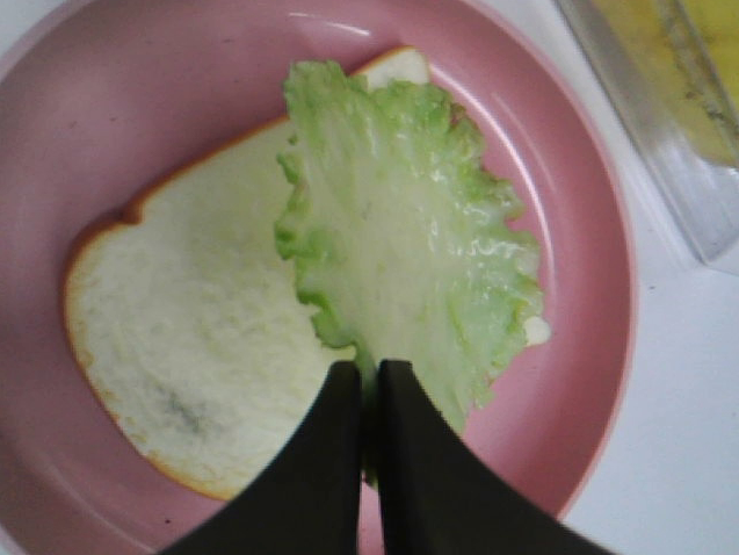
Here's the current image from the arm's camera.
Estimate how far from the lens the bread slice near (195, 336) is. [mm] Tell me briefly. From the lens, the bread slice near (195, 336) is about 152 mm away.
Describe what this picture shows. A black gripper holds a green lettuce leaf above a slice of bread on a pink plate, with a clear container holding something yellow at the upper right.
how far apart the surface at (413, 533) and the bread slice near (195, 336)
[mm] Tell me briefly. The surface at (413, 533) and the bread slice near (195, 336) are 102 mm apart.
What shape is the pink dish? It is round.
